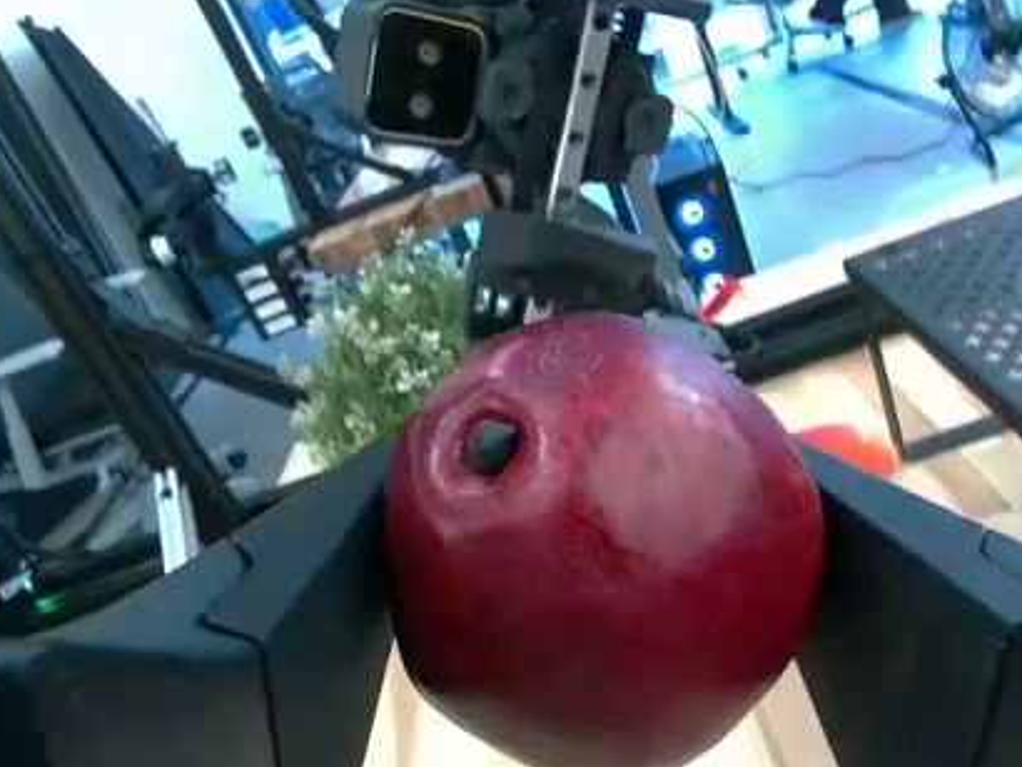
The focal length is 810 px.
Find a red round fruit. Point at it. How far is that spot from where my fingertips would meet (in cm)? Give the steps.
Where the fingertips would meet: pixel (597, 476), depth ≈ 10.9 cm
Red round fruit: pixel (604, 509), depth ≈ 7.3 cm
Ahead = object depth − fingertip depth = 7.3 − 10.9 = -3.6 cm
Right of the fingertips ≈ -0.3 cm
Down from the fingertips ≈ -0.3 cm
Straight-line distance = √(ahead² + right² + down²) = √((-3.6)² + (-0.3)² + (-0.3)²) = 3.6 cm
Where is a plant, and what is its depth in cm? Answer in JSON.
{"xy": [387, 329], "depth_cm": 48.2}
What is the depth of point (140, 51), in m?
3.823
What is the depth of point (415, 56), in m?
0.282
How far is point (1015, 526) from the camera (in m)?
0.421
